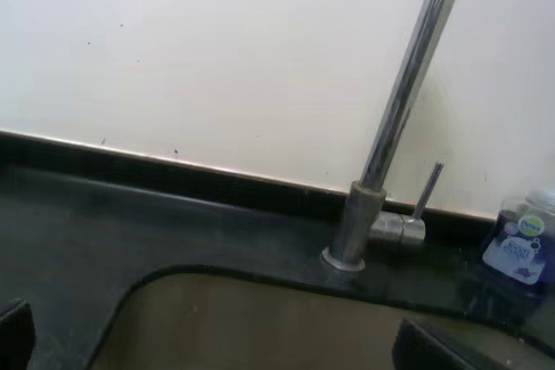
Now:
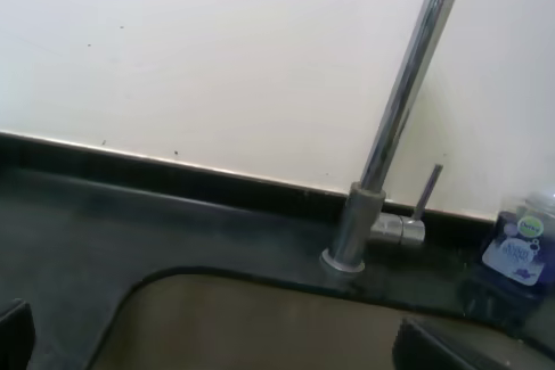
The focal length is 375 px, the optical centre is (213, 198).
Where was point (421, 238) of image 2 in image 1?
[421, 237]
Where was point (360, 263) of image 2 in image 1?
[361, 262]
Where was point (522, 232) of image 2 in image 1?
[523, 231]
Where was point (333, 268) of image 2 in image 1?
[333, 266]
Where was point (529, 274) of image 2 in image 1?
[529, 273]
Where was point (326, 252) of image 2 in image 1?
[326, 250]
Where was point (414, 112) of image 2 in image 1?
[414, 110]
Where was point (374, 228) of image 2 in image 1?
[374, 227]
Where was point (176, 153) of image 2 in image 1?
[175, 151]
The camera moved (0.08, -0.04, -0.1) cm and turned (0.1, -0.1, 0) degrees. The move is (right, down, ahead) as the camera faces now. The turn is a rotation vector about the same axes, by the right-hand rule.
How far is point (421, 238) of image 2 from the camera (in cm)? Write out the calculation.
Match in image 1: (421, 237)
Lens distortion: small
With the camera's turn undone = (421, 237) rotated by (-0.1, 0.1, 0) degrees = (422, 238)
Parallax in x = 422 - 421 = 1 px, too small to triangulate
Depth: about 38.7 cm
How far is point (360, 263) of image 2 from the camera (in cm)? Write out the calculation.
Match in image 1: (361, 262)
Lens distortion: small
With the camera's turn undone = (361, 262) rotated by (-0.1, 0.1, 0) degrees = (362, 263)
Parallax in x = 362 - 360 = 2 px, too small to triangulate
Depth: about 41.2 cm
